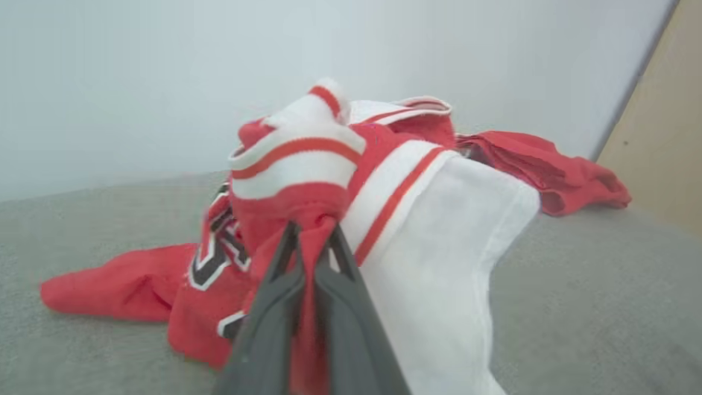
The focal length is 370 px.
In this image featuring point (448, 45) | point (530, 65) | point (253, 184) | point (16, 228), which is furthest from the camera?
point (530, 65)

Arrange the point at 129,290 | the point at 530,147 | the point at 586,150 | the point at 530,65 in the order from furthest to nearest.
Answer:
the point at 586,150 > the point at 530,65 > the point at 530,147 > the point at 129,290

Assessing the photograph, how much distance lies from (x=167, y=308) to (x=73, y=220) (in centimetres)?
13.3

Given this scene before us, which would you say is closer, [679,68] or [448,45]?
[448,45]

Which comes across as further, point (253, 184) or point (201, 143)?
point (201, 143)

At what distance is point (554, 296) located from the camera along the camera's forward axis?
286mm

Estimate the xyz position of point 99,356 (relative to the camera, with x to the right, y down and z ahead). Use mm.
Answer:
(-124, 79, 157)

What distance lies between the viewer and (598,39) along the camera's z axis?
93.1 centimetres

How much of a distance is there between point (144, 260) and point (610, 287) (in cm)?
35.5

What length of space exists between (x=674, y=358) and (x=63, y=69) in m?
0.611

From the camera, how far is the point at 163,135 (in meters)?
0.459

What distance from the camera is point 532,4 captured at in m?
0.741

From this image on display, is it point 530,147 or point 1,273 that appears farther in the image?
point 530,147

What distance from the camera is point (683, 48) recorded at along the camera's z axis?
0.956 m

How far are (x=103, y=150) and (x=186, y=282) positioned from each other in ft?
1.211

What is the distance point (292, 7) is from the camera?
489 mm

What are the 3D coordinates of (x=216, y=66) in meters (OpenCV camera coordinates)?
(-0.177, -0.173, 0.463)

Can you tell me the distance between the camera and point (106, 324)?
0.172 meters

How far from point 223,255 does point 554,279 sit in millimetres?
269

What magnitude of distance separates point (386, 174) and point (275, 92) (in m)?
0.435

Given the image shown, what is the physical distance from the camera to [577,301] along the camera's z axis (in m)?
0.288

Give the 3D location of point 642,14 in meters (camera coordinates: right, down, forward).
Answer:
(0.739, -0.466, 0.993)

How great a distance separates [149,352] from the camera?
16.6cm
